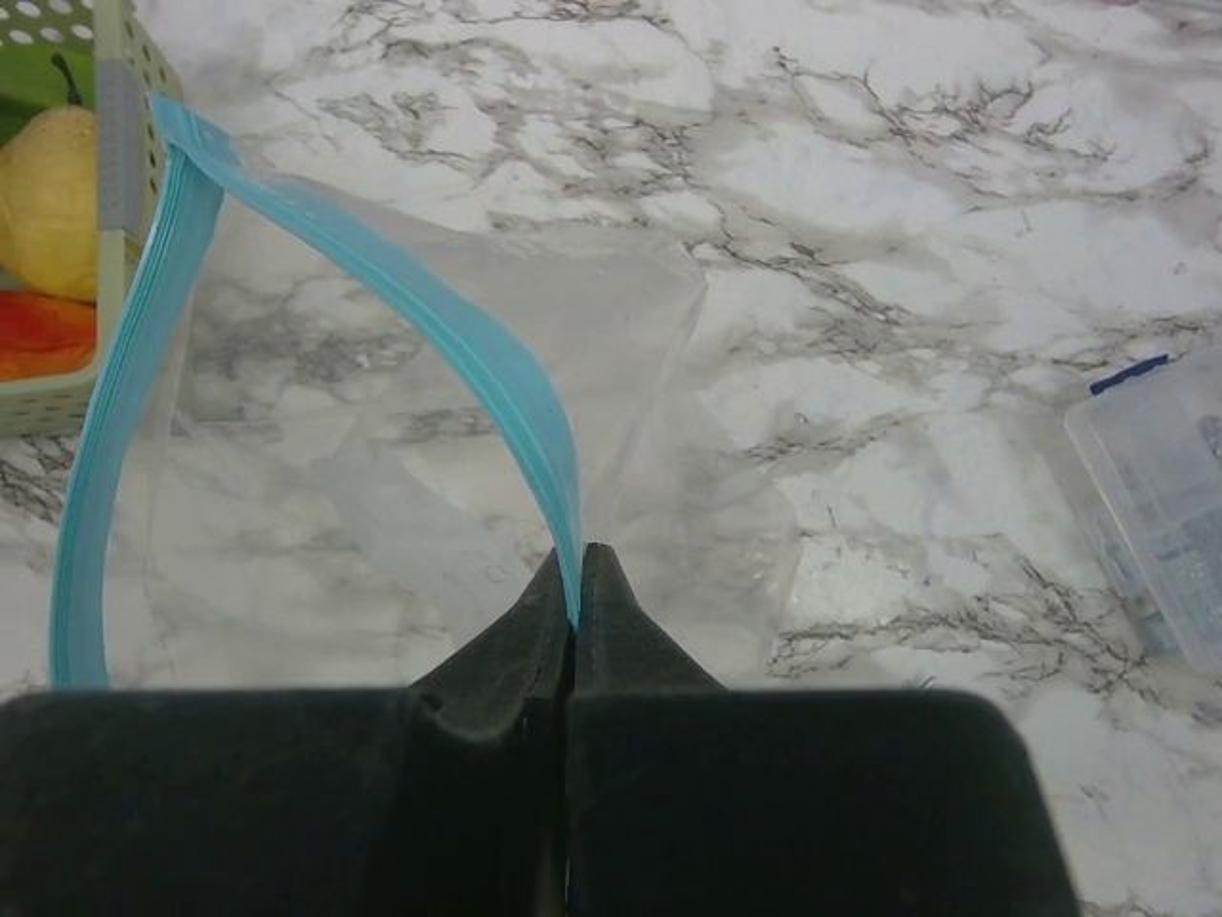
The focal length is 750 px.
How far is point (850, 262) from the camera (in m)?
0.401
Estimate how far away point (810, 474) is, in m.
0.380
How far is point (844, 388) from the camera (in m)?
0.388
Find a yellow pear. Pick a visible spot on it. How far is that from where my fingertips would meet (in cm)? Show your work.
Where the fingertips would meet: at (585, 562), depth ≈ 14.9 cm
Yellow pear: at (48, 163), depth ≈ 32.2 cm
Ahead = object depth - fingertip depth = 32.2 - 14.9 = 17.3 cm
Right of the fingertips ≈ -24.0 cm
Down from the fingertips ≈ -15.0 cm
Straight-line distance = sqrt(ahead^2 + right^2 + down^2) = sqrt(17.3^2 + (-24.0)^2 + (-15.0)^2) = 33.2 cm
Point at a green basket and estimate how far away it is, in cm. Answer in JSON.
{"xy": [104, 29], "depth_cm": 32.1}
